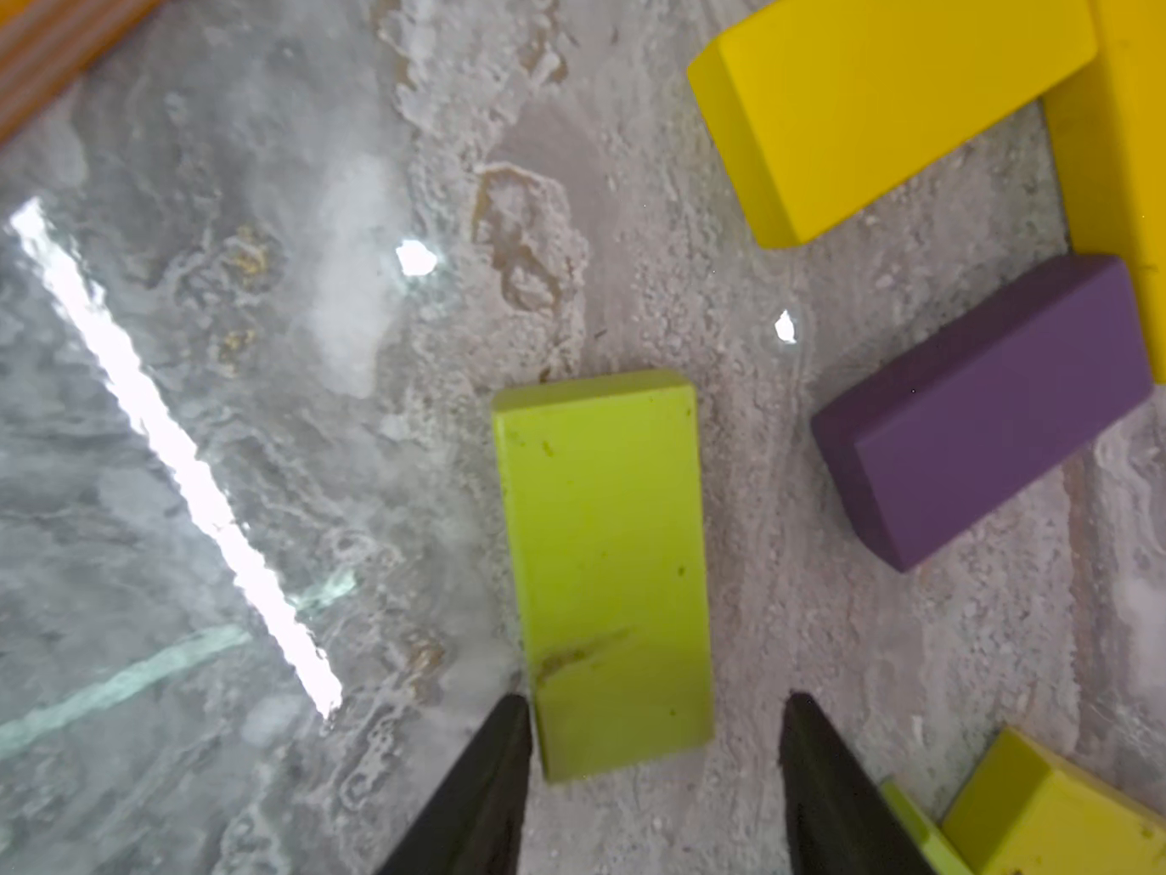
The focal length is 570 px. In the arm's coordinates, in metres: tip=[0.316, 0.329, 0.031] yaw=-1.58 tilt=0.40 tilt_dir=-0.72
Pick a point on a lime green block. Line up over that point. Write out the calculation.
Lime green block: pixel (605, 575)
Where the gripper would land: (652, 728)
Gap right in the picture: about -0.008 m
Gap up in the picture: about 0.027 m
Picture right, in the arm's axes = (cos(yaw), sin(yaw)) = (cos(-1.58), sin(-1.58)) = (-0.009, -1.000)
Picture up, in the arm's axes = (-sin(yaw), cos(yaw)) = (1.000, -0.009)
Move = gap right * picture right + gap up * picture up = -0.008 * (-0.009, -1.000) + 0.027 * (1.000, -0.009) = (0.027, 0.008) m
Target = tip + move = (0.316, 0.329) + (0.027, 0.008) = (0.343, 0.337) m
Distance to move = sqrt(0.027^2 + 0.008^2) = 0.028 m
Lined up already (within 0.02 m)? 0.028 >= 0.02, so no
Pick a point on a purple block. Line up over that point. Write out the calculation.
Purple block: pixel (981, 407)
Where the gripper would land: (652, 728)
Gap right in the picture: about 0.059 m
Gap up in the picture: about 0.050 m
Picture right, in the arm's axes = (cos(yaw), sin(yaw)) = (cos(-1.58), sin(-1.58)) = (-0.009, -1.000)
Picture up, in the arm's axes = (-sin(yaw), cos(yaw)) = (1.000, -0.009)
Move = gap right * picture right + gap up * picture up = 0.059 * (-0.009, -1.000) + 0.050 * (1.000, -0.009) = (0.049, -0.059) m
Target = tip + move = (0.316, 0.329) + (0.049, -0.059) = (0.365, 0.270) m
Distance to move = sqrt(0.049^2 + (-0.059)^2) = 0.077 m
Lined up already (within 0.02 m)? 0.077 >= 0.02, so no
